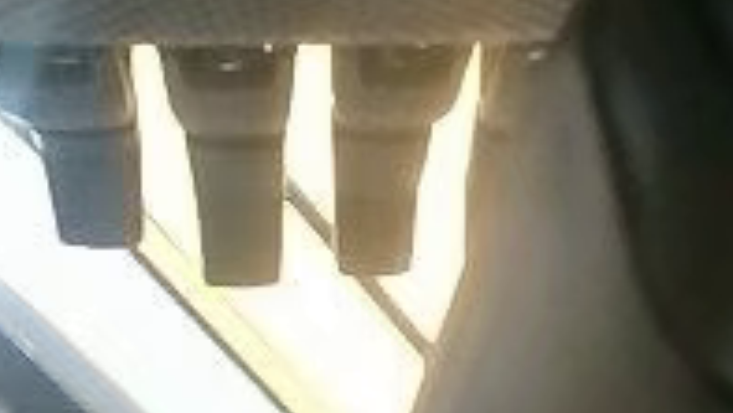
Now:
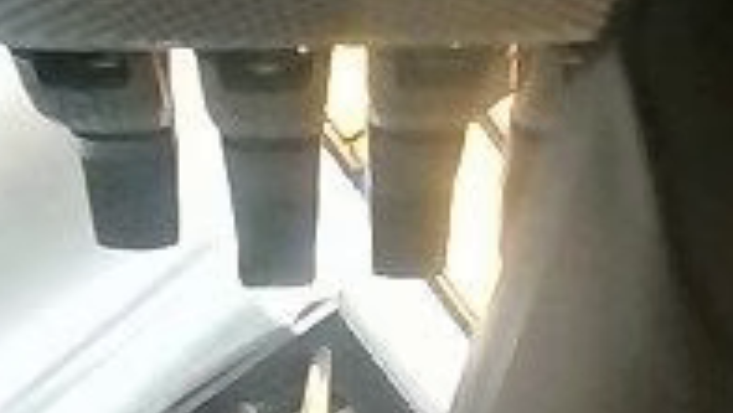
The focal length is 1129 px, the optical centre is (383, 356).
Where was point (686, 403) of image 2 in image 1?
on the gripper
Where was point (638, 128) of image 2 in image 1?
on the gripper
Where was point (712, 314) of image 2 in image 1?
on the gripper
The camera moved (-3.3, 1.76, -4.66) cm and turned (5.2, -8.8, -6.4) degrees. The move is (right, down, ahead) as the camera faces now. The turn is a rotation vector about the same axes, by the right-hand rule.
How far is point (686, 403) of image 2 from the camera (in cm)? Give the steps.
Same point in image 1: it moves with the camera, so can't triangulate
Estimated depth ≈ 5.0 cm
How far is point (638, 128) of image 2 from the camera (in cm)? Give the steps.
Same point in image 1: it moves with the camera, so can't triangulate
Estimated depth ≈ 5.2 cm
